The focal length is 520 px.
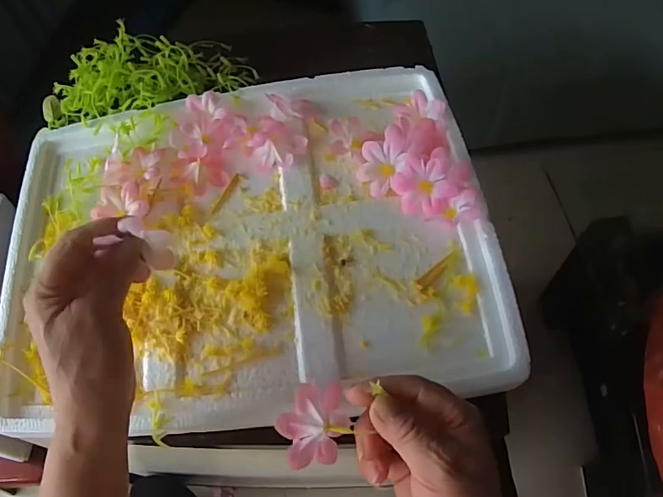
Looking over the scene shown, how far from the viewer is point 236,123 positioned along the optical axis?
1.420 feet

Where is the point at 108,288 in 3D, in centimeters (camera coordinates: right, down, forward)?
(-11.9, 2.2, 26.0)

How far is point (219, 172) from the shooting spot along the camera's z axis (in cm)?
43.3

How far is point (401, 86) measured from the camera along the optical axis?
477 millimetres

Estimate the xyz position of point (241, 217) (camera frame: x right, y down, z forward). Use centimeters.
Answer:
(-7.2, -2.5, 41.3)

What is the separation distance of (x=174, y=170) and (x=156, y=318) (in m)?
0.13

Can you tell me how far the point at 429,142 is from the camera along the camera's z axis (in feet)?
1.38

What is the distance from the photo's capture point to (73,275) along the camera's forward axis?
0.844ft

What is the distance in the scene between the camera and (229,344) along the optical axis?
362 mm

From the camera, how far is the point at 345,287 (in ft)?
1.25

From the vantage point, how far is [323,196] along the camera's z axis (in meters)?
0.42

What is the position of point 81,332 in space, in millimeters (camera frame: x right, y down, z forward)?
(-127, 43, 242)

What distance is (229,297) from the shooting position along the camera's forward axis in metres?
0.38

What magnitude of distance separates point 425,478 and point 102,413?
0.18 meters
